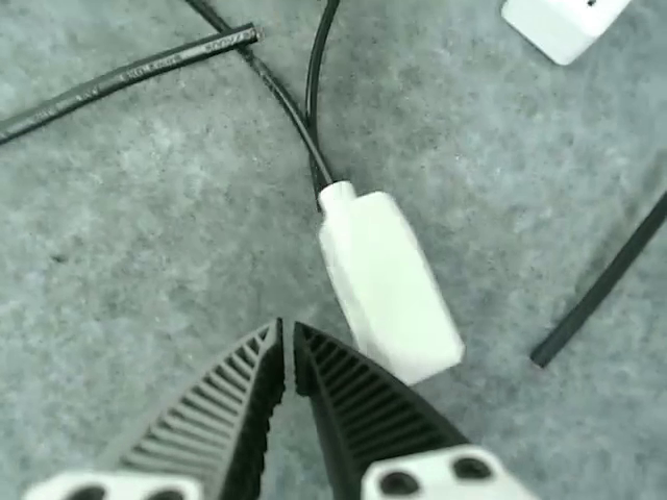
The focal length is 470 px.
Of point <346, 461> and point <410, 132>, the lower depth value goes to point <346, 461>.
The distance from the camera to point <309, 420> comes out to 14.2 centimeters.
In this photo, of point <420, 339> and point <611, 43>, the more distant one is point <611, 43>.
Point <249, 402> is at a depth of 9.3 centimeters.
The distance from the camera to point <301, 195> is 14.7 centimeters.
